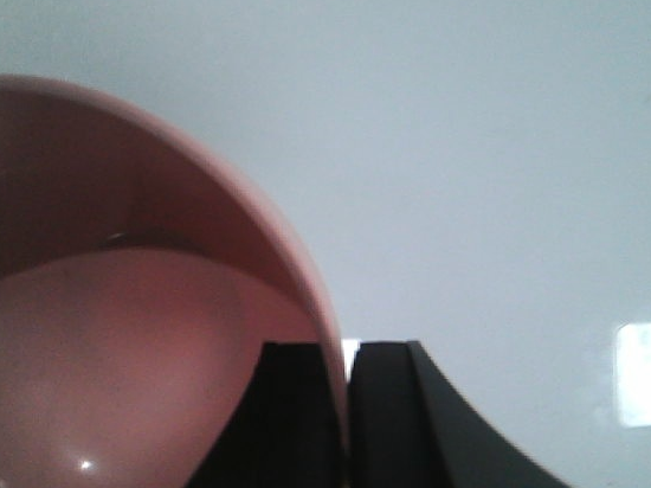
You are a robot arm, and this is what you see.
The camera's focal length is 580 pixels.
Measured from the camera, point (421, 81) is 32.5 centimeters away.
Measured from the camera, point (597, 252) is 35.3 centimeters away.
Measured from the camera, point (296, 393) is 9.6 centimeters away.
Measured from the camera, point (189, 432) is 17.8 centimeters away.
